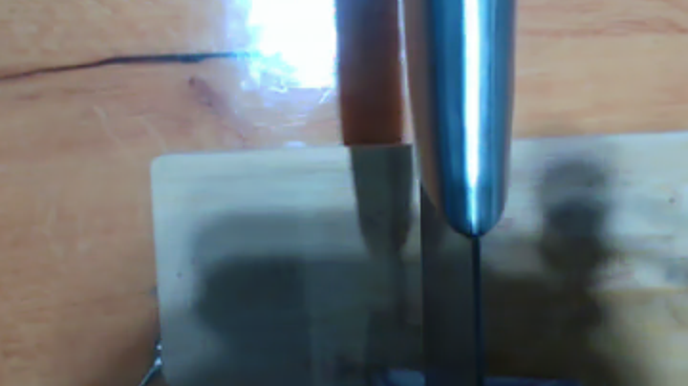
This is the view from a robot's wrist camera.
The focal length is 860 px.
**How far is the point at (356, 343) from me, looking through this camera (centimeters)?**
29.9 cm

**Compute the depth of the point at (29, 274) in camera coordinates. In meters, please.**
0.306 m

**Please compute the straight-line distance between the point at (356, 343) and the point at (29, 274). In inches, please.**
4.7 in

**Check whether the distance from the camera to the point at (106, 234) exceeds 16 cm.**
Yes

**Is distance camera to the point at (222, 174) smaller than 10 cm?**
No

